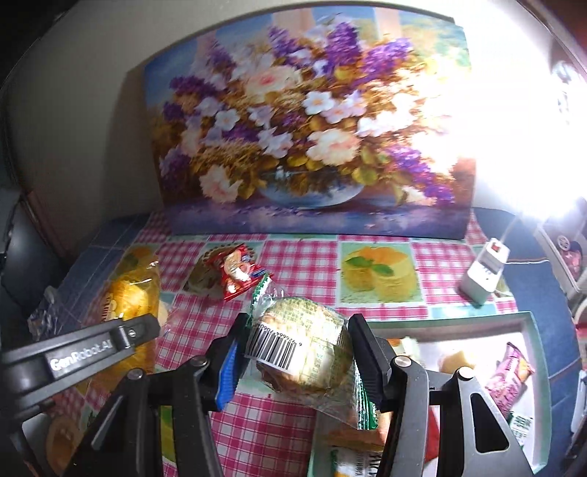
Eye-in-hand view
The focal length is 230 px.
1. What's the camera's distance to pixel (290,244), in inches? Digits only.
14.8
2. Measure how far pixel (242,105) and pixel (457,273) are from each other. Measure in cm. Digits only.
42.5
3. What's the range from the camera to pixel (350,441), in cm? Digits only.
14.6
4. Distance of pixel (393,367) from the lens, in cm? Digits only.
7.5
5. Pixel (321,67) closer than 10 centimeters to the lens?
No.
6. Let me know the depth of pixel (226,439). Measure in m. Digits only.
0.175
